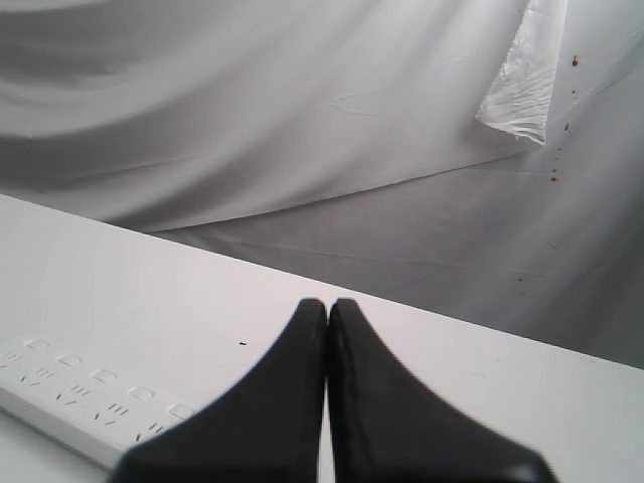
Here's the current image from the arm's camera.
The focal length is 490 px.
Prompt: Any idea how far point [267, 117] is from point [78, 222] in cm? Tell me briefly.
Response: approx 54.9 cm

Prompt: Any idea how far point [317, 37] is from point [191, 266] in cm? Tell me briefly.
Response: approx 67.2 cm

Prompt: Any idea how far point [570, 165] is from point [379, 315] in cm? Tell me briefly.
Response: approx 67.0 cm

